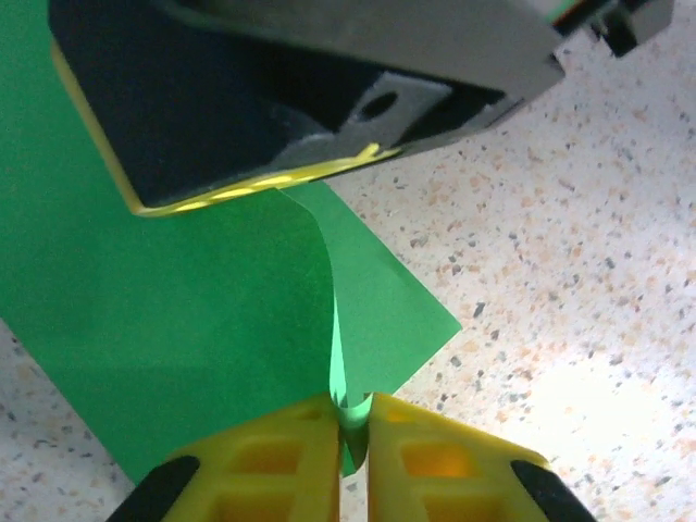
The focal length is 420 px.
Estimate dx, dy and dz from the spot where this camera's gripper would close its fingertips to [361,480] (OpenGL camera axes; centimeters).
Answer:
(0.3, -2.9, -2.9)

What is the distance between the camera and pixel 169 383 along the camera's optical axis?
0.120 metres

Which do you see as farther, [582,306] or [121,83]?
[582,306]

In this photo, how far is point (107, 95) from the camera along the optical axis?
64mm

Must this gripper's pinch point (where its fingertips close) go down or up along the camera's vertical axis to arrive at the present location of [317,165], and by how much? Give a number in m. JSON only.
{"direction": "up", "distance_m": 0.047}

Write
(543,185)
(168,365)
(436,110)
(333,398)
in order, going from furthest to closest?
(543,185)
(168,365)
(333,398)
(436,110)

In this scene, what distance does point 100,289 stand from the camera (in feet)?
0.405

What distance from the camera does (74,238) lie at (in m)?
0.125

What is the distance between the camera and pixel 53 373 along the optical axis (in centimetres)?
12.1

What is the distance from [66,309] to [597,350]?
0.535ft

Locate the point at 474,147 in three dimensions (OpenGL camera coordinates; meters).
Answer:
(0.044, 0.039, -0.145)

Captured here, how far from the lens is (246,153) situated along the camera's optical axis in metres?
0.051

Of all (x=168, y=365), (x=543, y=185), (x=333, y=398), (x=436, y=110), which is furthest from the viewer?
(x=543, y=185)

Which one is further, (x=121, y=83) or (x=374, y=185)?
(x=374, y=185)

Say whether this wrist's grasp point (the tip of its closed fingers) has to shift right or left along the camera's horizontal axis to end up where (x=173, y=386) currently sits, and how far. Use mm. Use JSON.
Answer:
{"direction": "left", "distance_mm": 51}

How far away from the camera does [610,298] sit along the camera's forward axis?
0.452 feet

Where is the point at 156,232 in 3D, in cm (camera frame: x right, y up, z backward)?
(-5.8, 0.8, -12.6)

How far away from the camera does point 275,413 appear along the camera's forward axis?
8.0 centimetres

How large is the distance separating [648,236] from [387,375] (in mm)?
102

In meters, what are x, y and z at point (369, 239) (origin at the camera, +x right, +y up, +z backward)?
(0.007, 0.007, -0.136)

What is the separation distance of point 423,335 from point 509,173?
63 millimetres

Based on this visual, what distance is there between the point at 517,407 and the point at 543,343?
0.86 inches

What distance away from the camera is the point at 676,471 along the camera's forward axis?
0.128 m

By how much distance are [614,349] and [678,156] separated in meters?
0.075

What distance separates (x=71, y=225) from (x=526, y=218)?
5.66 inches

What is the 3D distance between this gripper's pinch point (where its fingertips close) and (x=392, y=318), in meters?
0.044

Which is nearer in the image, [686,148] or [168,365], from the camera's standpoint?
[168,365]
